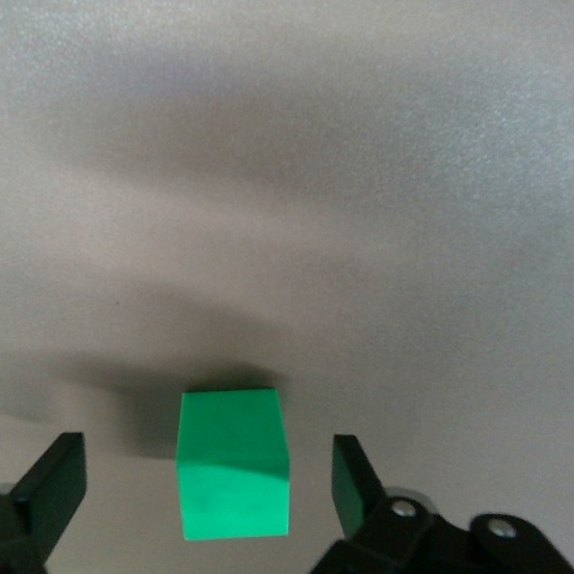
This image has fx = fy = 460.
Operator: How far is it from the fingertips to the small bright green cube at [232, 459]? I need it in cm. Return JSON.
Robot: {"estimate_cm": 2.7}
